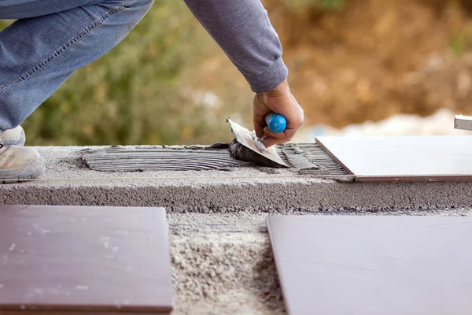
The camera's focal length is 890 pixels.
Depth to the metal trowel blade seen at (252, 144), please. 1.58 m
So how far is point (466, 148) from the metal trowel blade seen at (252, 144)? 0.40 m
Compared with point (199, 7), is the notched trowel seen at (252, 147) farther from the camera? Yep
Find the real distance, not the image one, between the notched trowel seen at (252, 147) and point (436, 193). 0.32 m
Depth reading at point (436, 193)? 1.51 m
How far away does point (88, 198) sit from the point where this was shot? 1.45 m
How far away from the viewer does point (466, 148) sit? 1.65 m
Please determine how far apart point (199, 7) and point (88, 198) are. 0.36 m
